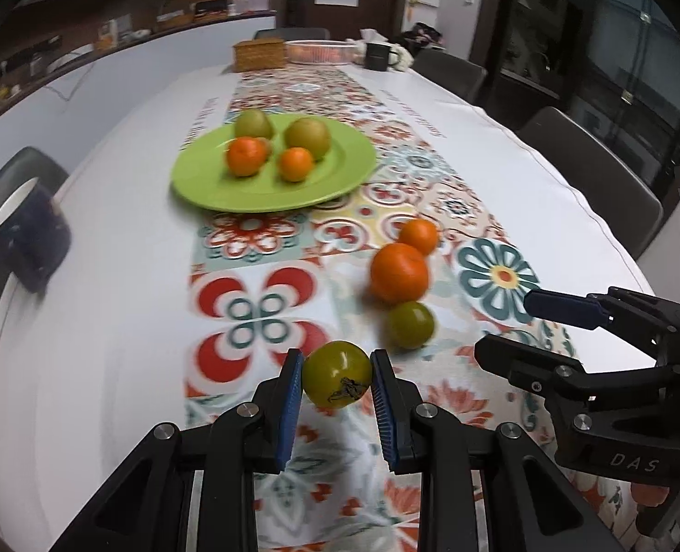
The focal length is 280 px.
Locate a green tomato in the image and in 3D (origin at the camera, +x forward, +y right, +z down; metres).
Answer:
(337, 376), at (0.105, -0.001, 0.039)

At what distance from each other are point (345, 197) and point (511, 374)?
20.4cm

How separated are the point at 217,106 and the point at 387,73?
0.571 m

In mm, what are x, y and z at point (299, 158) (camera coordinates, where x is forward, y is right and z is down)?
(241, -36, -107)

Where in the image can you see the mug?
(26, 235)

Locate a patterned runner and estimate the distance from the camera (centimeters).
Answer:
(257,304), 17.9 centimeters

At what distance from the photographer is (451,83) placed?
0.677m

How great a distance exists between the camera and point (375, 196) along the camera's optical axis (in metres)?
0.262

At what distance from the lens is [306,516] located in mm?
103

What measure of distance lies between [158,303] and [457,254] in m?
0.236

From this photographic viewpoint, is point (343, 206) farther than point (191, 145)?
No

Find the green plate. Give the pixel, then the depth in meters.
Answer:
[331,175], 0.262 meters

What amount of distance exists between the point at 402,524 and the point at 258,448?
103mm

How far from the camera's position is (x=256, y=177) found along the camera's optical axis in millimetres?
262

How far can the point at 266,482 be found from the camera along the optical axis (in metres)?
0.113

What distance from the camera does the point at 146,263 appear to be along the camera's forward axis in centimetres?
19.3

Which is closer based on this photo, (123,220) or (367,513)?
(367,513)

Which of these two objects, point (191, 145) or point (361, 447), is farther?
point (191, 145)

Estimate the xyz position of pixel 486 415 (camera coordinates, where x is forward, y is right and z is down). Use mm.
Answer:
(142, 90, 85)

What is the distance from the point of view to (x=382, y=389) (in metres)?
0.094

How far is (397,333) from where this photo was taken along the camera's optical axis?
155 millimetres
